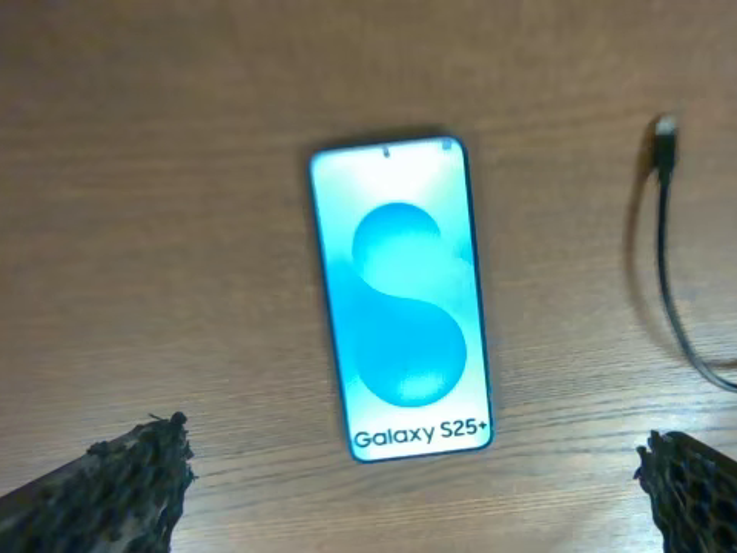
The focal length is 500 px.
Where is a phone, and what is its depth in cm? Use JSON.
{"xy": [392, 209], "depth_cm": 23.9}
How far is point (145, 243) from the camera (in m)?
0.245
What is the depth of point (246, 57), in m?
0.235
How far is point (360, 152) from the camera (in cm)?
23.5
